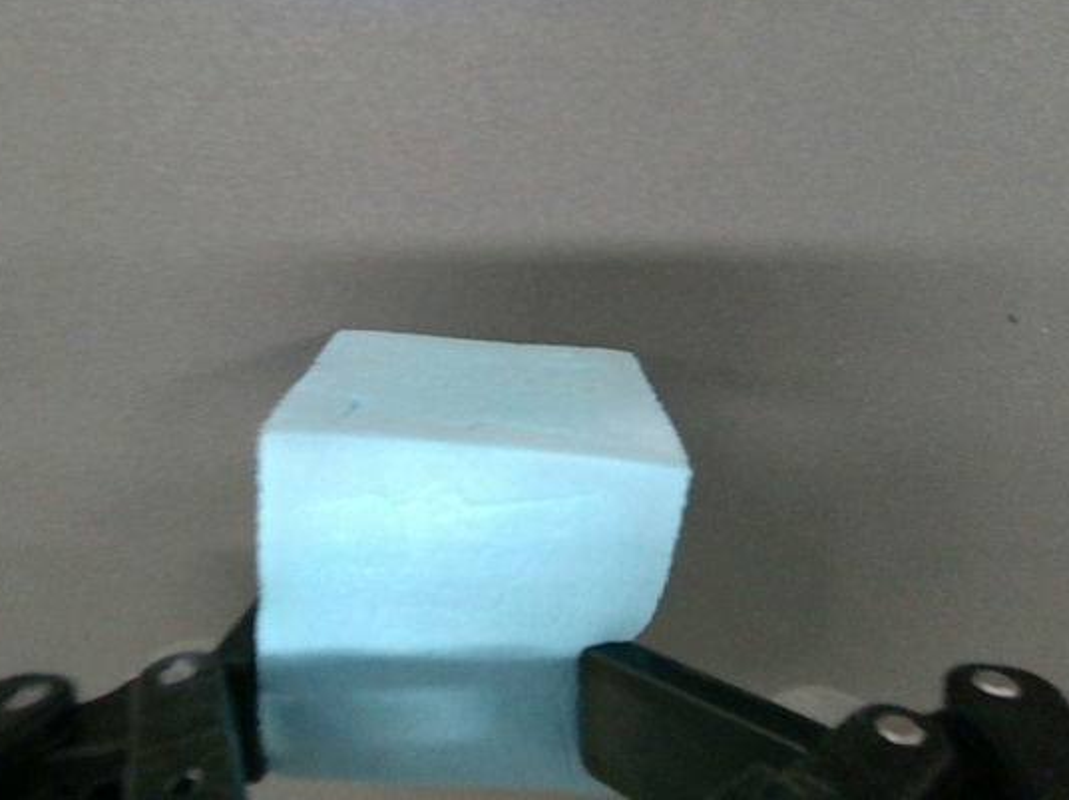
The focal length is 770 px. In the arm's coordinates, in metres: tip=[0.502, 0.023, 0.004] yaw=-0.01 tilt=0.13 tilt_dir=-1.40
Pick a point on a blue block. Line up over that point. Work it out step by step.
Blue block: pixel (472, 524)
Spot straight below the gripper: (469, 622)
Offset right in the image ≈ 0.004 m
Offset up in the image ≈ 0.048 m
Image right, in the arm's axes = (cos(yaw), sin(yaw)) = (cos(-0.01), sin(-0.01)) = (1.000, -0.010)
Image up, in the arm's axes = (-sin(yaw), cos(yaw)) = (0.010, 1.000)
Move = offset right × image right + offset up × image up = 0.004 × (1.000, -0.010) + 0.048 × (0.010, 1.000) = (0.004, 0.048) m
Goal = tip + move = (0.502, 0.023) + (0.004, 0.048) = (0.506, 0.071) m
Distance to move = √(0.004² + 0.048²) = 0.048 m
Lined up before moving (within 0.02 m)? 0.048 ≥ 0.02, so no
